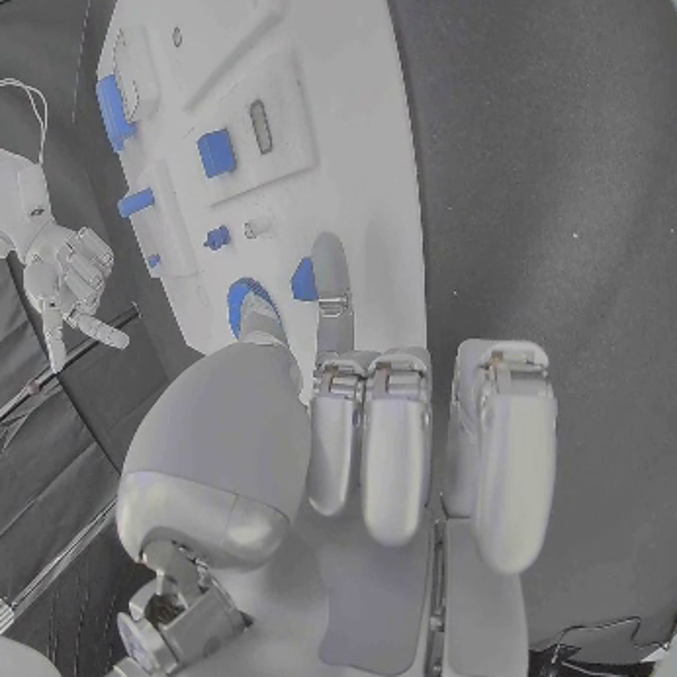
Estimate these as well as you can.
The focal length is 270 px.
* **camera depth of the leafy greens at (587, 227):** not in this picture
* **sensor-to-point at (198, 274) distance:** 25.8 cm
* **the point at (468, 296) camera distance:** 12.1 cm
